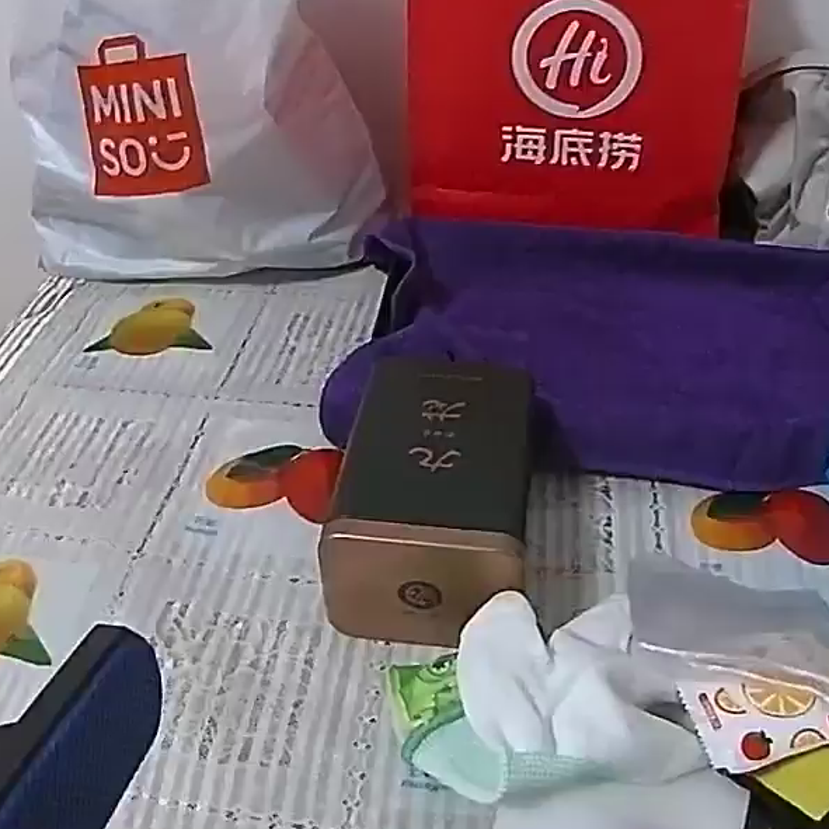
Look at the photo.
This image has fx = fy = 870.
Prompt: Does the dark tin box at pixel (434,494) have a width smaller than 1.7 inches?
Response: no

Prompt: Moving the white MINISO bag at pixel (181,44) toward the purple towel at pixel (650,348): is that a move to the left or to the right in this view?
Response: right

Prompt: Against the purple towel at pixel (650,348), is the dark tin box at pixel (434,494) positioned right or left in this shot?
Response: left

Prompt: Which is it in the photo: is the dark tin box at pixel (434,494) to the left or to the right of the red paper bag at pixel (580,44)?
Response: left

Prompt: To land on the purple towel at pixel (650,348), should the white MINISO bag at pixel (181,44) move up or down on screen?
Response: down

